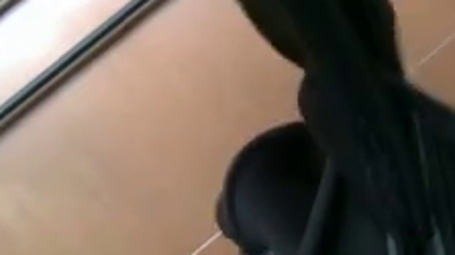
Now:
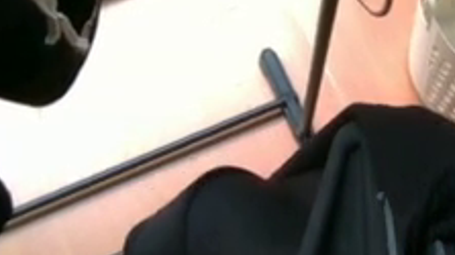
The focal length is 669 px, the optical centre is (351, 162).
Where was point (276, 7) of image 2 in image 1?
out of view
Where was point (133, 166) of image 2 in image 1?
out of view
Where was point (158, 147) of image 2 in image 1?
out of view
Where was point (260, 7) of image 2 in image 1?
out of view
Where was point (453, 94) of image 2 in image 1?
out of view
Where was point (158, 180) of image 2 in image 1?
out of view
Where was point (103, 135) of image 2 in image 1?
out of view
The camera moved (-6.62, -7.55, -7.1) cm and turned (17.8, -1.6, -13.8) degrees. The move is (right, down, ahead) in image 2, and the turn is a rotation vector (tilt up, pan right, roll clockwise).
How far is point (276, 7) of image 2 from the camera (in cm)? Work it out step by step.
In image 1: out of view, so can't triangulate
Depth ≈ 139.7 cm
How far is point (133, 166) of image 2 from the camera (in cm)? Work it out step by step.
In image 1: out of view, so can't triangulate
Depth ≈ 122.8 cm
